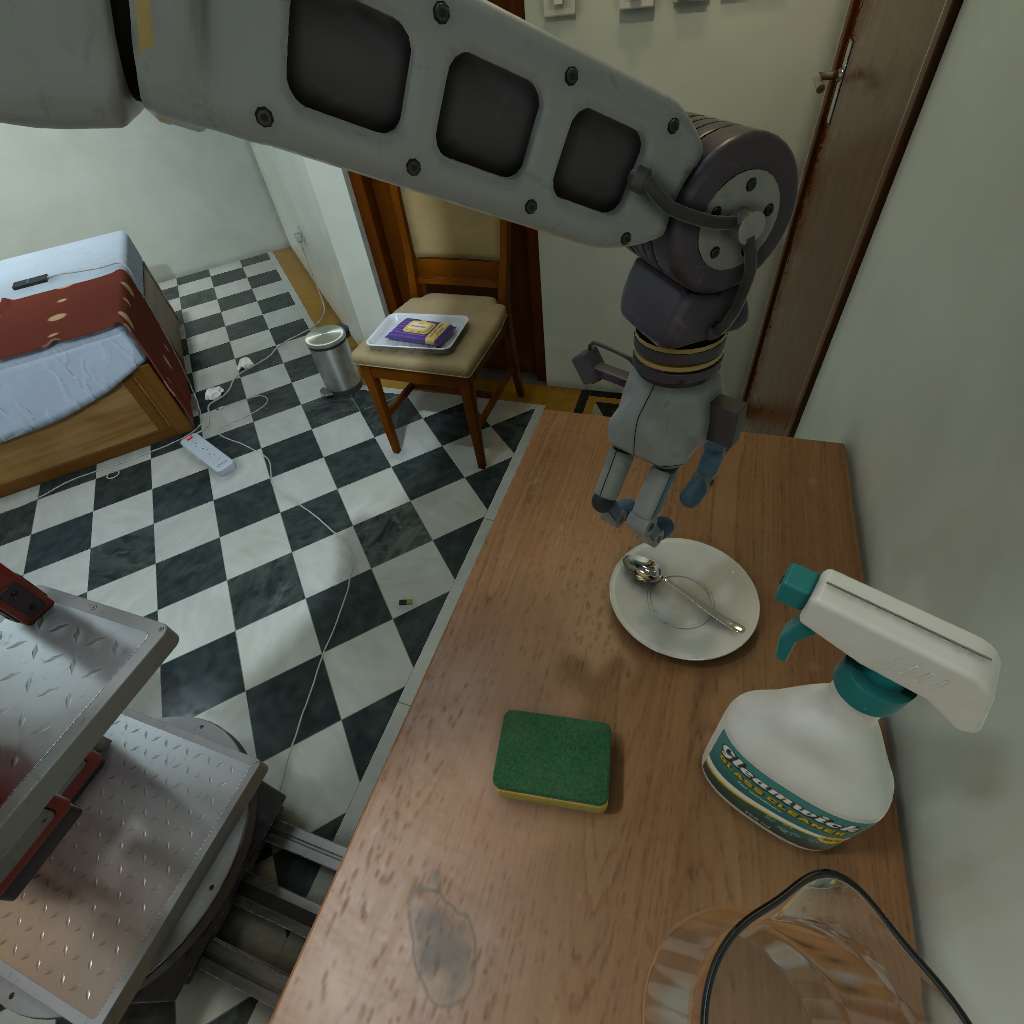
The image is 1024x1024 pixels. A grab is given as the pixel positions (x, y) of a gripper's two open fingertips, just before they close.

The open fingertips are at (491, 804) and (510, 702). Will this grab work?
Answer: No

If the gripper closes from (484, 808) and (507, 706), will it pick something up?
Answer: No

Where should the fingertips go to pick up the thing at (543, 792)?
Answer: [[547, 819], [559, 713]]

